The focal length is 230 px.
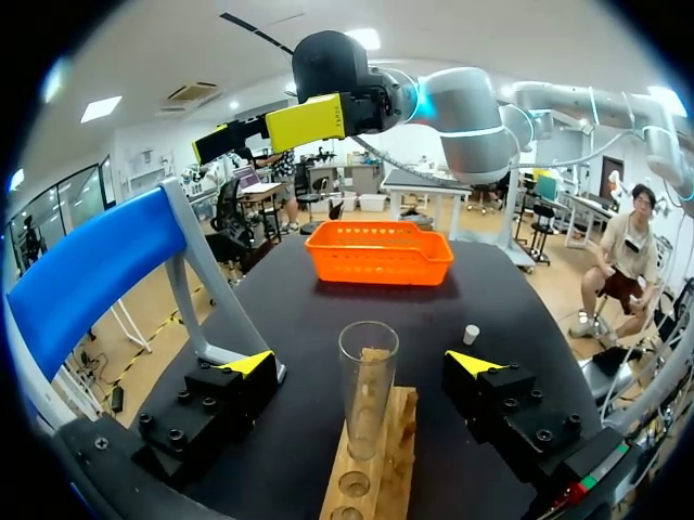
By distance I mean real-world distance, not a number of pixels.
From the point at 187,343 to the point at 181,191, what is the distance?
294 millimetres

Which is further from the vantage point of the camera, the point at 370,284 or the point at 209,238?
the point at 209,238

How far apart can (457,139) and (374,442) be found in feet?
1.110

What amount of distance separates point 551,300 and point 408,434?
82.14 inches

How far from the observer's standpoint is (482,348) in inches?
12.08

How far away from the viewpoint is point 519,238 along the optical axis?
2540mm

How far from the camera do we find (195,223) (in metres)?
0.182

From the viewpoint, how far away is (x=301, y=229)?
194.6cm

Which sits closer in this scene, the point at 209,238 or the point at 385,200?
the point at 209,238

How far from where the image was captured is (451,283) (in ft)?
1.529

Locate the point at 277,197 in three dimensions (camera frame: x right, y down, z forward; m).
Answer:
(-1.092, -0.991, 2.877)

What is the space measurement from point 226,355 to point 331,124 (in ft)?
1.103

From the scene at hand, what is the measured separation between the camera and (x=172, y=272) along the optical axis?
0.683 feet

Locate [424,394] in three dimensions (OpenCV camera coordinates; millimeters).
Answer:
(84, 157, 252)

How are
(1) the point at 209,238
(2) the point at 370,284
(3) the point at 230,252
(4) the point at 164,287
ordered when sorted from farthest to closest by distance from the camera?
(4) the point at 164,287 → (3) the point at 230,252 → (1) the point at 209,238 → (2) the point at 370,284

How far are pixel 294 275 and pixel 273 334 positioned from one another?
0.184 meters

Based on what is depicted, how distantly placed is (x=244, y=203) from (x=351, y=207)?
2.155 metres

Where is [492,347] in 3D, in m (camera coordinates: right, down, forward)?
(0.213, 0.121, 0.305)

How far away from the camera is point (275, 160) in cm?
246.1

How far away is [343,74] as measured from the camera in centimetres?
14.3

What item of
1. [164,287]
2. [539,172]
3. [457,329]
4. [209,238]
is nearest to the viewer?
[457,329]

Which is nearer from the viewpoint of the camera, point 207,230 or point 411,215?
point 411,215

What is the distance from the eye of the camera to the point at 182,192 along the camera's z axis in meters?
0.169
